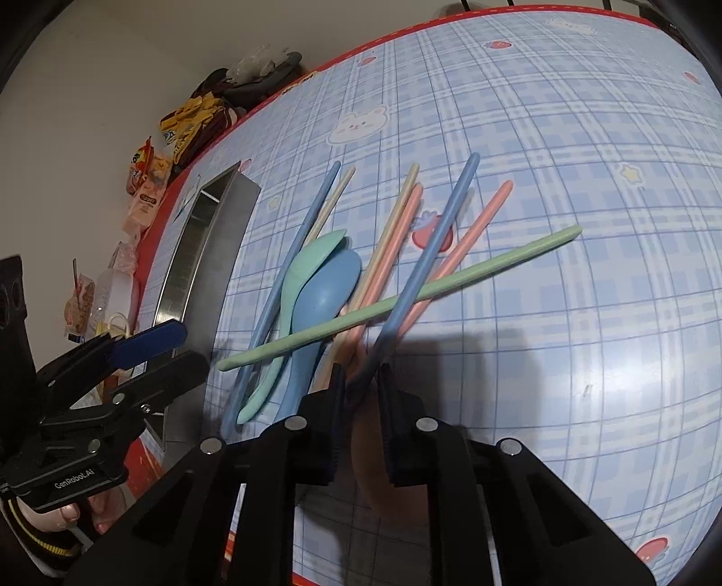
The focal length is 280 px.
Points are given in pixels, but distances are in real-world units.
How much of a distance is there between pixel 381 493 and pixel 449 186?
0.549 feet

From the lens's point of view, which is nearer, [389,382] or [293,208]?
[389,382]

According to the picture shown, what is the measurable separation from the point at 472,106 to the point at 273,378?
24.2cm

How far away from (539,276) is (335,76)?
14.90 inches

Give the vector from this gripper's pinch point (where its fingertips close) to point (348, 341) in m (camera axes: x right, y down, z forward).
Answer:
(-0.007, -0.015, 0.011)

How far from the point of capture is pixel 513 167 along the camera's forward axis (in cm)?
13.2

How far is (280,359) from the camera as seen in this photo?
0.552 feet

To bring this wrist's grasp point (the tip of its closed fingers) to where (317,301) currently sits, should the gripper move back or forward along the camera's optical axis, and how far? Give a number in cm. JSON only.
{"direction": "forward", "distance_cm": 2.3}

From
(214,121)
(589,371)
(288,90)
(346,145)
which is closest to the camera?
(589,371)

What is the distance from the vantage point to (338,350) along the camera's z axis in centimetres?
14.0

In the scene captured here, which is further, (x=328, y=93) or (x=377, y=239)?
(x=328, y=93)

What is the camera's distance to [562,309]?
101 millimetres

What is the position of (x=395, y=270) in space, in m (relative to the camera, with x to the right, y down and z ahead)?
(0.020, -0.016, 0.154)

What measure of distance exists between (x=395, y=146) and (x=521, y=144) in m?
0.095

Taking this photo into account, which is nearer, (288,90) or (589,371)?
(589,371)

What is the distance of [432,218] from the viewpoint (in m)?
0.151

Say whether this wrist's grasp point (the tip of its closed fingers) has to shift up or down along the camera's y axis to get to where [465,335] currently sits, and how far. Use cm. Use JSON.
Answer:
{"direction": "up", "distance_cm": 2.0}

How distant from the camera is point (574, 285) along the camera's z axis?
0.100 m

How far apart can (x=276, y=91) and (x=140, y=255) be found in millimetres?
782

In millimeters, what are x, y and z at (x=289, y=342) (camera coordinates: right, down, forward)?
(-38, 23, 146)

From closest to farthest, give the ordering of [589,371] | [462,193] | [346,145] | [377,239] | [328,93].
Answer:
[589,371]
[462,193]
[377,239]
[346,145]
[328,93]

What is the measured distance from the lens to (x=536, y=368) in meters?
0.100

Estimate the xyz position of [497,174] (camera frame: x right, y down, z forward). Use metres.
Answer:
(0.081, -0.074, 0.136)

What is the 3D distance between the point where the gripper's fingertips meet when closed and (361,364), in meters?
0.006

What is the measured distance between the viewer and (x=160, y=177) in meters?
0.639

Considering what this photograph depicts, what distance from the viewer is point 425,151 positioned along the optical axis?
0.170 m

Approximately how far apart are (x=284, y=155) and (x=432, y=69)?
0.188 m
